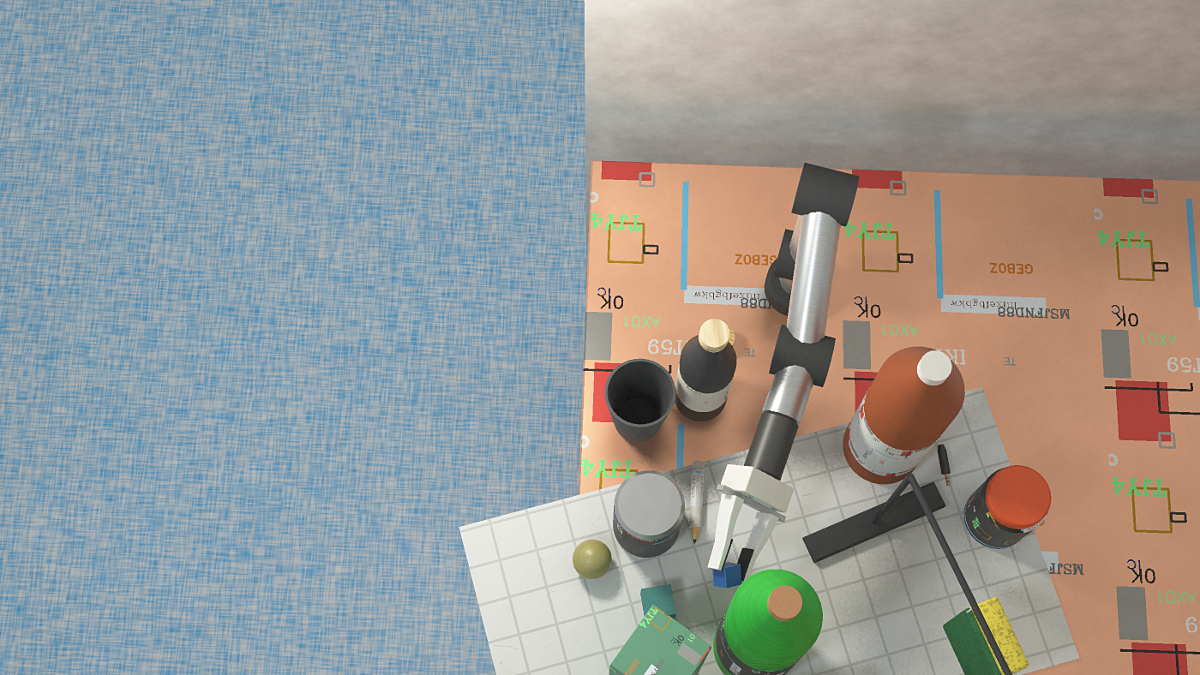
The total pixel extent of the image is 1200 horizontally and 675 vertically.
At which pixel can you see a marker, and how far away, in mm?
(696, 498), 1860 mm

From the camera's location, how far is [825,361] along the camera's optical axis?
1.731 m

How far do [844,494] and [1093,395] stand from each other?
12.20 inches

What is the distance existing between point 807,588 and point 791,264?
0.394 metres

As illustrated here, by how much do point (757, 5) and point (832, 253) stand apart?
0.277 meters

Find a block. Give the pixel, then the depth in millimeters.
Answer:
(658,599), 1807 millimeters

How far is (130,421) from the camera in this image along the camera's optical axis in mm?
2762

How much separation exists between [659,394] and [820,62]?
41.4 centimetres

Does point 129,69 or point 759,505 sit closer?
point 759,505

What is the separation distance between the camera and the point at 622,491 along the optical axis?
176.4cm

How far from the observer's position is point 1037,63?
187.8 centimetres

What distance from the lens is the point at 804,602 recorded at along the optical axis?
5.138ft

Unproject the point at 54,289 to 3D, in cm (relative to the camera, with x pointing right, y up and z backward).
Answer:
(-91.4, 8.1, -283.1)

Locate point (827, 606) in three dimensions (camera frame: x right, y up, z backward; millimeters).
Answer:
(248, -292, -1838)

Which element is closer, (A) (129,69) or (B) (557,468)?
(B) (557,468)

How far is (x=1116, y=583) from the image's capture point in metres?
1.850

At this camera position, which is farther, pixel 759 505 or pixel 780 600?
pixel 759 505

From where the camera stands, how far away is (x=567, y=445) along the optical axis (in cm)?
275.3

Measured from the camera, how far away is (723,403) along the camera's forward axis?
6.142 ft
